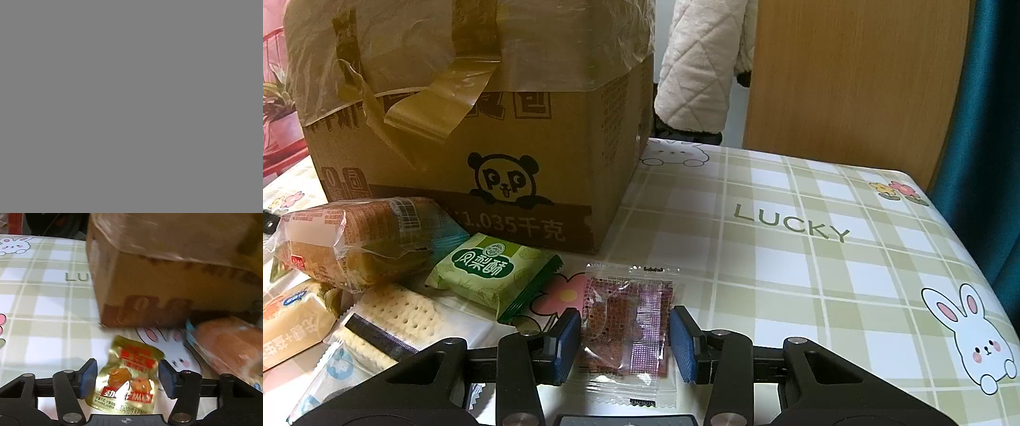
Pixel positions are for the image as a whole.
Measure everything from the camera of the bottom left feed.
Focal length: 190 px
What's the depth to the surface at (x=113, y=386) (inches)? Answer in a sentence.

The z-distance from the camera to the surface at (x=113, y=386) is 6.5 inches.

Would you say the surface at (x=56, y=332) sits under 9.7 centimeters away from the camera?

no

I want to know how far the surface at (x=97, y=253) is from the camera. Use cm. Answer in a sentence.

The surface at (x=97, y=253) has a depth from the camera of 20.7 centimeters.

